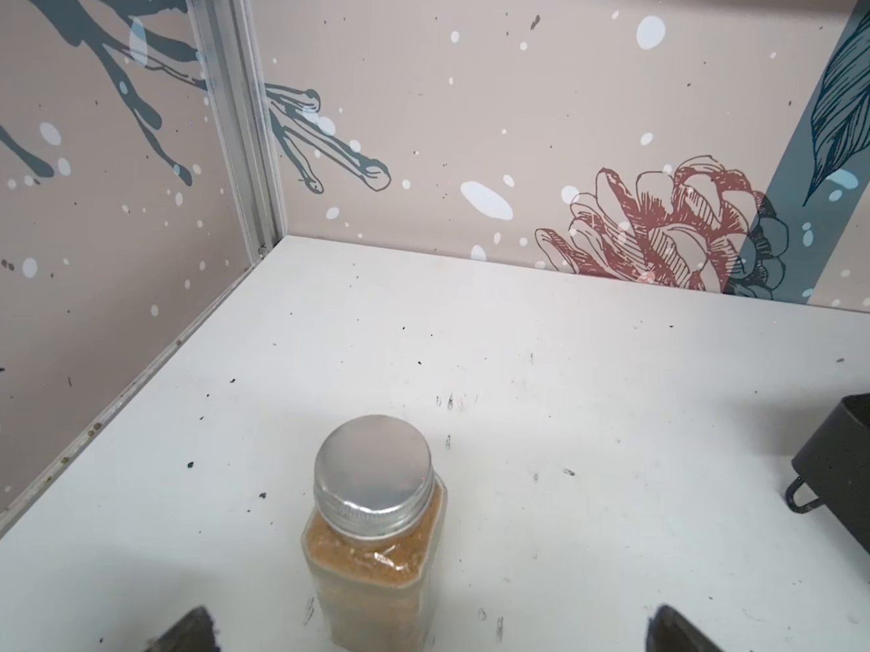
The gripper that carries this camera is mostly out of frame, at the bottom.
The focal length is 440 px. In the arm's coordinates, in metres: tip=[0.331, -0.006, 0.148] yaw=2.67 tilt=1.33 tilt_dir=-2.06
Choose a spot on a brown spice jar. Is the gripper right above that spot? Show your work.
Brown spice jar: pixel (371, 550)
Spot straight below the gripper: below the picture
Error right in the picture ≈ -0.016 m
Error up in the picture ≈ 0.043 m
Picture right, in the arm's axes = (cos(yaw), sin(yaw)) = (cos(2.67), sin(2.67)) = (-0.891, 0.454)
Picture up, in the arm's axes = (-sin(yaw), cos(yaw)) = (-0.454, -0.891)
Move = error right × picture right + error up × picture up = -0.016 × (-0.891, 0.454) + 0.043 × (-0.454, -0.891) = (-0.005, -0.046) m
Goal = tip + move = (0.331, -0.006) + (-0.005, -0.046) = (0.326, -0.052) m
Length of the move = √((-0.005)² + (-0.046)²) = 0.046 m
Lined up (within 0.02 m)? 0.046 ≥ 0.02, so no
